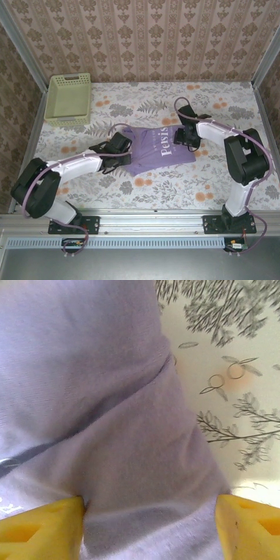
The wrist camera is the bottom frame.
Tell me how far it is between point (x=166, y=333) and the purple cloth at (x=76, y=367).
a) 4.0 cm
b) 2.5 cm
a
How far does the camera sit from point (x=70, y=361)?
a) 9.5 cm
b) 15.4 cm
a
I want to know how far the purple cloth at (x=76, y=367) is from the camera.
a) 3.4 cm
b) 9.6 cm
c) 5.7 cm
b
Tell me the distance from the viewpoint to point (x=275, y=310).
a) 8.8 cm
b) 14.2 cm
a
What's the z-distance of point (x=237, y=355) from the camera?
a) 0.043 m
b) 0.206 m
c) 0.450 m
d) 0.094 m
d
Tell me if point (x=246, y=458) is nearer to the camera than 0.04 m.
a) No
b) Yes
a
